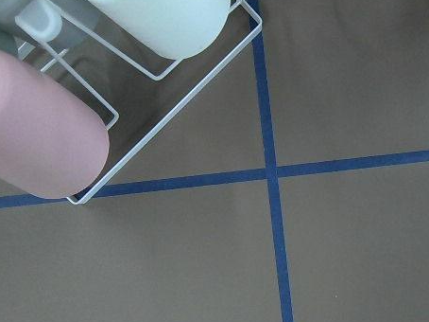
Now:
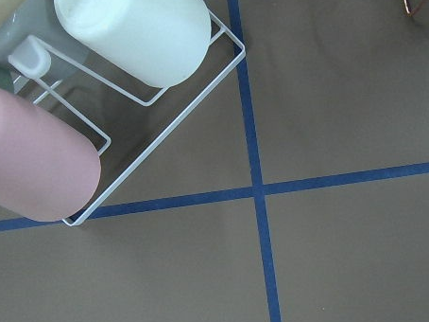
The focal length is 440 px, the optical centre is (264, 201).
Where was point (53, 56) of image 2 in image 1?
[63, 18]
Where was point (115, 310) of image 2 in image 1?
[120, 292]
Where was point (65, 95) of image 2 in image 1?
[72, 65]
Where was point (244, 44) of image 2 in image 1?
[261, 18]
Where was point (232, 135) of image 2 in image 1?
[246, 114]
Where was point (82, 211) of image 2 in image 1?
[88, 189]
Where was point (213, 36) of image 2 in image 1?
[230, 6]
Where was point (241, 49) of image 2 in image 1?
[257, 23]
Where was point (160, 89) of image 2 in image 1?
[173, 61]
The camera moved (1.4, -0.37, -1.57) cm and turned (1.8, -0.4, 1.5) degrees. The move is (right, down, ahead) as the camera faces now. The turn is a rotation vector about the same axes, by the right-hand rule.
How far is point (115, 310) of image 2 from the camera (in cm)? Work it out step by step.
In image 1: (120, 292)
Lens distortion: small
Without the rotation = (120, 292) rotated by (-1.8, 0.4, -1.5) degrees = (125, 310)
Shift in x = 125 − 115 = 10 px
Pixels from centre = 125 − 264 = -139 px
Depth = (focal length × move right − pixels from centre × move ahead) ÷ shift = (440 × 1.4 − (-139) × (-1.57)) ÷ 10 = (616 − 218.23) ÷ 10 = 397.77 ÷ 10 = 39.8 cm
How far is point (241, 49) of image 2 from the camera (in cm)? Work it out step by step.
In image 1: (257, 23)
Lens distortion: small
Without the rotation = (257, 23) rotated by (-1.8, 0.4, -1.5) degrees = (256, 39)
Shift in x = 256 − 241 = 15 px
Pixels from centre = 256 − 264 = -8 px
Depth = (focal length × move right − pixels from centre × move ahead) ÷ shift = (440 × 1.4 − (-8) × (-1.57)) ÷ 15 = (616 − 12.56) ÷ 15 = 603.44 ÷ 15 = 40.2 cm
